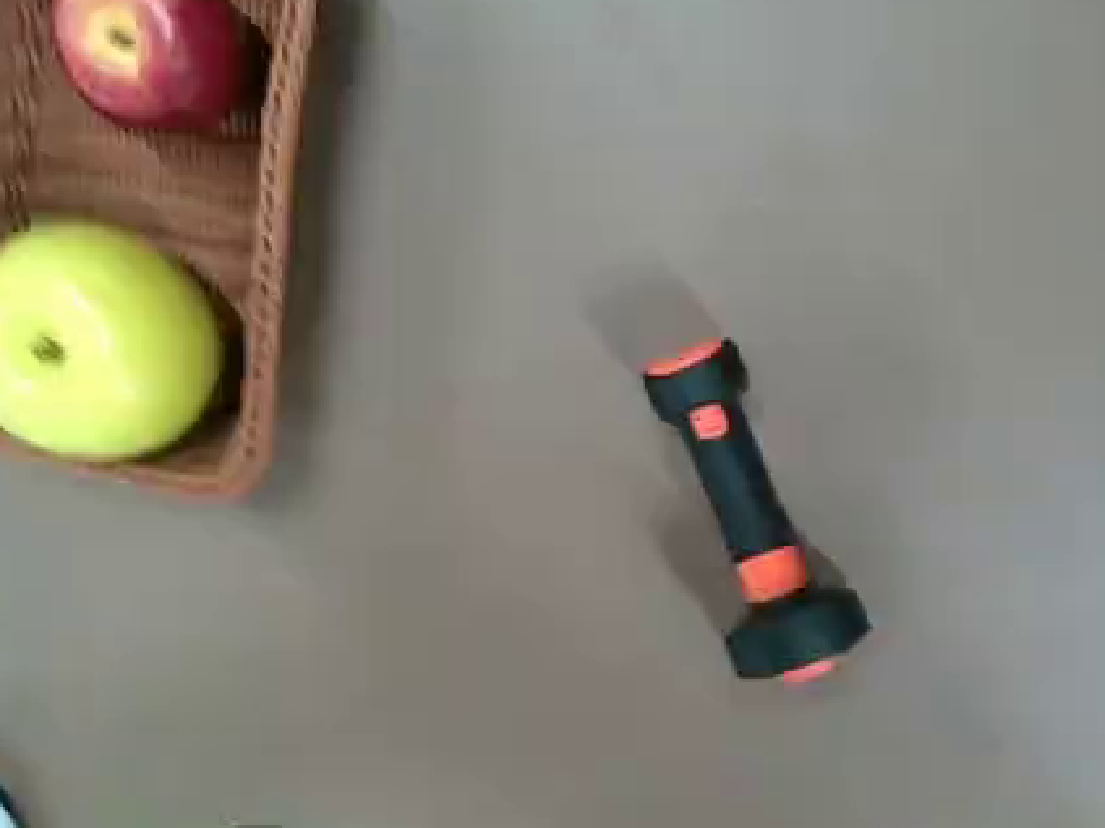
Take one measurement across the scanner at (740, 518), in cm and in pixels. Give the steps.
Real size ≈ 16.9 cm
Edge pixels: (662, 358), (817, 674)
Size in pixels = √((817 - 662)² + (674 - 358)²) = 352 px
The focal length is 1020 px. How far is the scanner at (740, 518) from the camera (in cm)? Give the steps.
Distance from the camera = focal length · real size / size in pixels = 1020 · 16.9 / 352 = 49.0 cm
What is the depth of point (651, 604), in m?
0.573
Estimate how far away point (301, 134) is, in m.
0.516
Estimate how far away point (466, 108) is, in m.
0.509
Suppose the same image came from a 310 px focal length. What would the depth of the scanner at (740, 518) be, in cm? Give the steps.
Distance from the camera = focal length · real size / size in pixels = 310 · 16.9 / 352 = 14.9 cm
